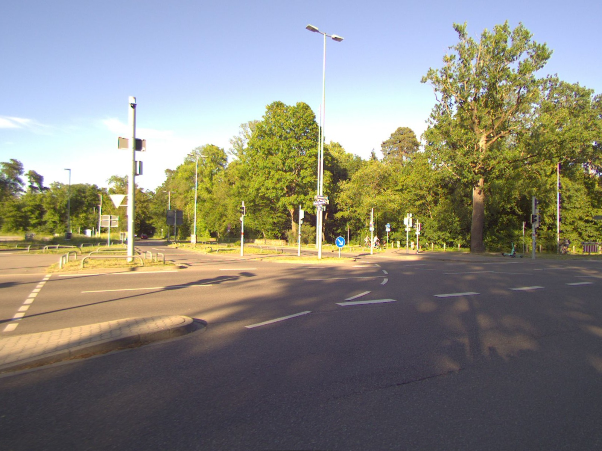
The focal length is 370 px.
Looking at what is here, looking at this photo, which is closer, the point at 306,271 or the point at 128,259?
the point at 306,271

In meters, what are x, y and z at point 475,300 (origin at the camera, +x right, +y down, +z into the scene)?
(3.66, 1.51, 7.79)

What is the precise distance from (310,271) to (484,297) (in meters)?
5.41

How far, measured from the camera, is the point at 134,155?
14.0 metres

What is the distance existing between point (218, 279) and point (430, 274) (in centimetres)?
687

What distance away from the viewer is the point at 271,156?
53005mm

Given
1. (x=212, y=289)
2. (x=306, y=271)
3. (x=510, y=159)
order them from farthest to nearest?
1. (x=510, y=159)
2. (x=306, y=271)
3. (x=212, y=289)

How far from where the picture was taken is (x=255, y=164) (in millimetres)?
58903

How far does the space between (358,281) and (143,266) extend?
23.7 feet

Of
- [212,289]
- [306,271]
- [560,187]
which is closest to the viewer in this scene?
[212,289]

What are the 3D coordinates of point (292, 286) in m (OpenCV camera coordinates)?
(-0.20, 1.40, 8.82)

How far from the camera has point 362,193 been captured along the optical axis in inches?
2052

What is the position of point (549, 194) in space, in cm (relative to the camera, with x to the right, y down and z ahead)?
(2511, -304, 3753)

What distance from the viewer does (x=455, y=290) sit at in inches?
349

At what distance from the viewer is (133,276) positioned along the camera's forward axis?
1006 centimetres

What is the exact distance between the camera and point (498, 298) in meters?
8.06

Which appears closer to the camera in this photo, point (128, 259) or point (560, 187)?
point (128, 259)

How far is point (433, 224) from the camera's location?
47518 millimetres

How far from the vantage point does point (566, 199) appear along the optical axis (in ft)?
148

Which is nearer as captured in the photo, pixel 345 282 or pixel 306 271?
pixel 345 282

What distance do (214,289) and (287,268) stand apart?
16.3ft

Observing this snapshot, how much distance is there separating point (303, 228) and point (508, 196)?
86.0 feet

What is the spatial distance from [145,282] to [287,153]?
158ft
